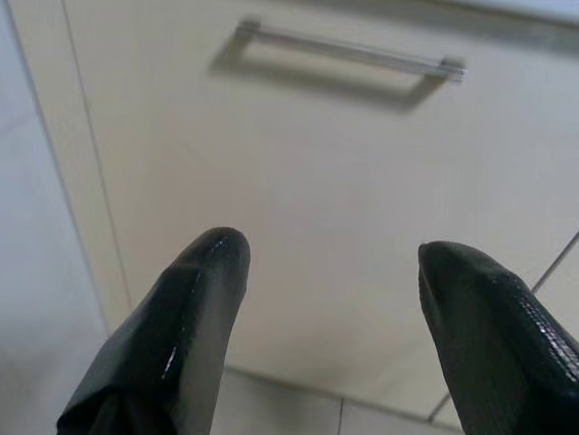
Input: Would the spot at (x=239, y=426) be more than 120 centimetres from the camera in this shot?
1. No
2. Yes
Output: 1
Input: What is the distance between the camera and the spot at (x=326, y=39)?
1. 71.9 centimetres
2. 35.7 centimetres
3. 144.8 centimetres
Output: 2
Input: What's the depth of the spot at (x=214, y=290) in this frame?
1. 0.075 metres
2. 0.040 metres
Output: 1
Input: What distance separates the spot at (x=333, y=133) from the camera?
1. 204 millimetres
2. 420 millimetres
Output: 2
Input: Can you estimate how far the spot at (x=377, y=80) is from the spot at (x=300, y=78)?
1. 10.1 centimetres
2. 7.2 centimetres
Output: 2
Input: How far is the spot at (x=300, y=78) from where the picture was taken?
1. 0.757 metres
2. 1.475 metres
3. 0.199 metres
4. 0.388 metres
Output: 4
